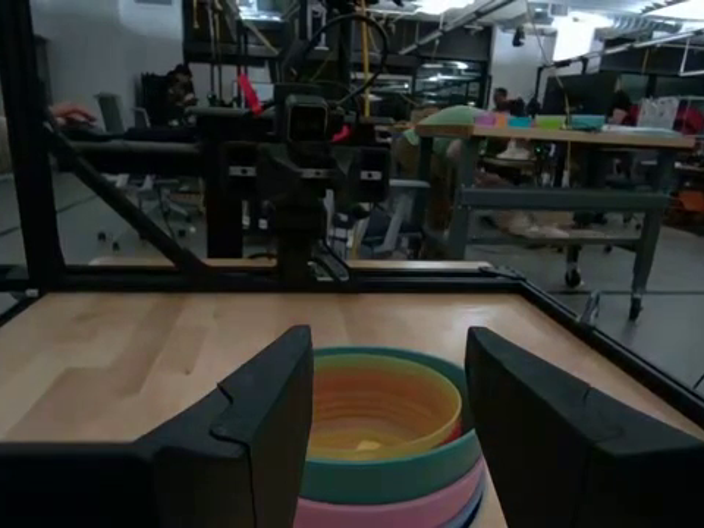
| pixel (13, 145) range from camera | 60.4 cm |
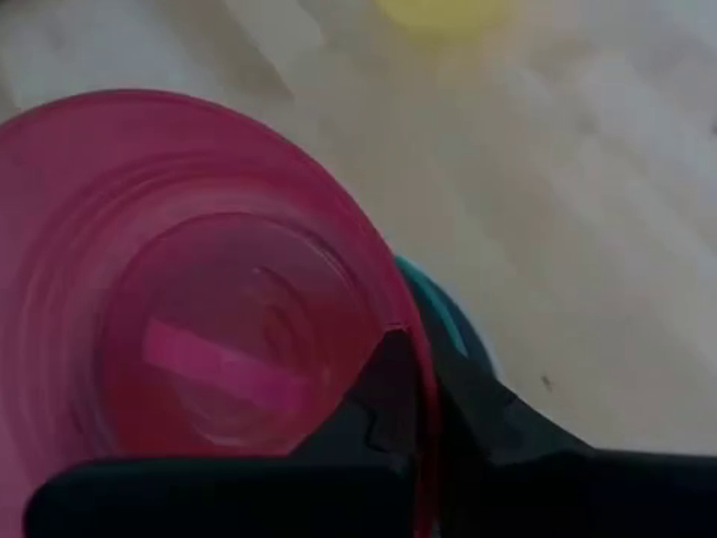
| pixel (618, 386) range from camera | 25.1 cm |
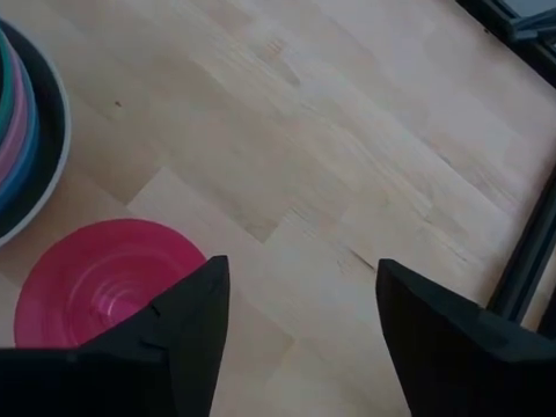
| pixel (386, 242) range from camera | 33.5 cm |
